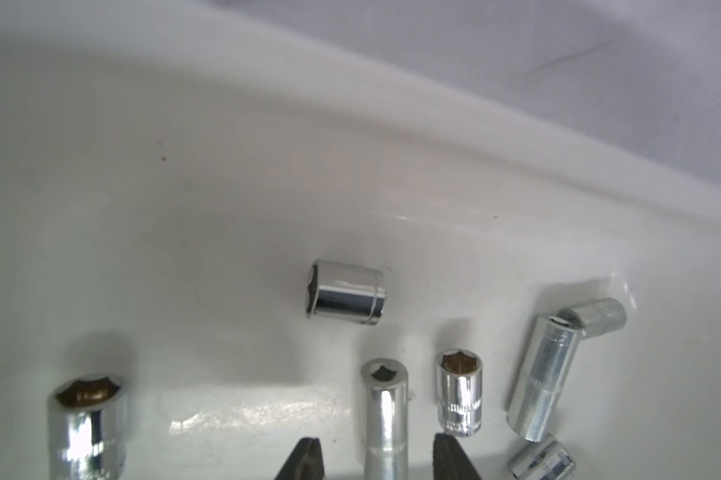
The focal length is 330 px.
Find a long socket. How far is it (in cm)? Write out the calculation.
Location: (385, 414)
Edges: (364, 433), (408, 432)
Size in the image = sqrt((408 - 364)**2 + (433 - 432)**2) = 44 px
Real size ~ 1.6 cm
Depth = focal length * real size / size in the image = 330 * 1.6 / 44 = 12.0 cm
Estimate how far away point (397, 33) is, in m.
0.090
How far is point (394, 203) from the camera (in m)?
0.101
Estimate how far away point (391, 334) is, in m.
0.113
